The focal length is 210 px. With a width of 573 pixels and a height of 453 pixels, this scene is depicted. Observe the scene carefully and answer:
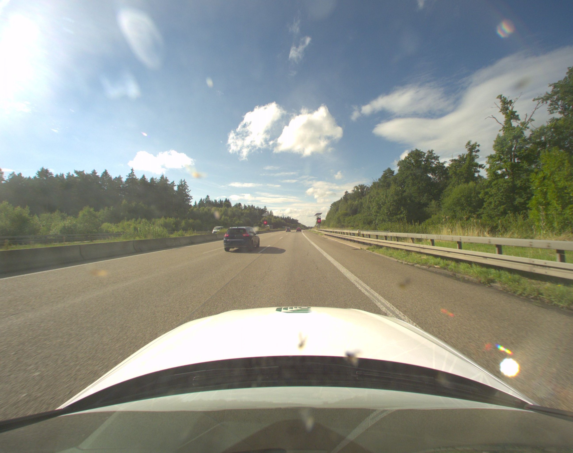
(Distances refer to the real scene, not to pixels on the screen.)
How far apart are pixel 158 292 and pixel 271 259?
5.86 metres

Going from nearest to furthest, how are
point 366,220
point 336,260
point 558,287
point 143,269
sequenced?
point 558,287 → point 143,269 → point 336,260 → point 366,220

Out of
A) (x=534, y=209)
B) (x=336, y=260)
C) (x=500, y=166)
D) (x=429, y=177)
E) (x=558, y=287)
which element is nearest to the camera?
(x=558, y=287)

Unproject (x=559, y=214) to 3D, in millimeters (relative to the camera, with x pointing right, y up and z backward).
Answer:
(13669, 513, -10884)

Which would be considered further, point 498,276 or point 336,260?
point 336,260

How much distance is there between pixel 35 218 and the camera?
96.8 feet

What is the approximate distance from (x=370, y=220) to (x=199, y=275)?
59.0 m

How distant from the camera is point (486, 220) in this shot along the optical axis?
38736mm

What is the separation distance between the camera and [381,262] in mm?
9320

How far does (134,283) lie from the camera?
602 cm

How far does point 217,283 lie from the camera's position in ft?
19.5

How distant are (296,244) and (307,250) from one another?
536 cm

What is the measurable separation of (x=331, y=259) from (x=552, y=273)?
6797mm

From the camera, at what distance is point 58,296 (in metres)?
4.99

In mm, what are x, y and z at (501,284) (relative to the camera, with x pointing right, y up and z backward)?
(5176, -1435, -5266)

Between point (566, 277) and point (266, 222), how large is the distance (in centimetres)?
7615

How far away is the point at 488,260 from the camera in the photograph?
586 cm

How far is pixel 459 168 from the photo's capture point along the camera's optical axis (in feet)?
178

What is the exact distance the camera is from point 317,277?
6.62 metres

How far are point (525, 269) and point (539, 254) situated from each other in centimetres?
306

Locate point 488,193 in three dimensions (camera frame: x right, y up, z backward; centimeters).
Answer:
(3625, 568, -3934)

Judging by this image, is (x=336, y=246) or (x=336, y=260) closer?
(x=336, y=260)

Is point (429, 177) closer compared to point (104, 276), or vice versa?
point (104, 276)
